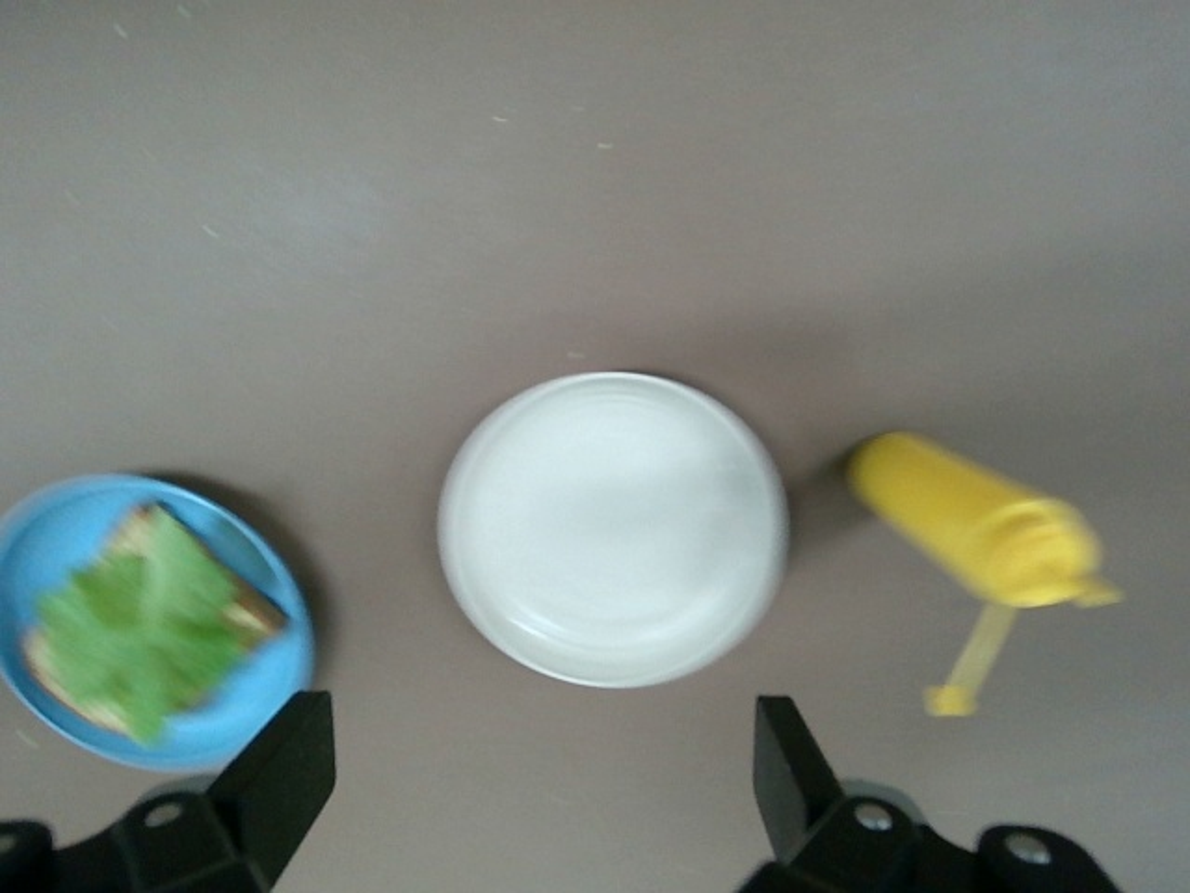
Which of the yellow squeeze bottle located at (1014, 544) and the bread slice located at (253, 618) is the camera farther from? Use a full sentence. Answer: Of the yellow squeeze bottle located at (1014, 544) and the bread slice located at (253, 618), the camera is farther from the bread slice.
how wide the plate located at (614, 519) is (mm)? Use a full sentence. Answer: For the plate located at (614, 519), the width is 212 millimetres.
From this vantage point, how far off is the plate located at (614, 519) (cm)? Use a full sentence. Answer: Looking through the camera, the plate located at (614, 519) is about 43.9 centimetres away.
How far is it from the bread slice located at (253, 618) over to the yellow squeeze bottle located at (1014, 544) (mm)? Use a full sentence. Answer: Between the bread slice located at (253, 618) and the yellow squeeze bottle located at (1014, 544), the distance is 416 millimetres.
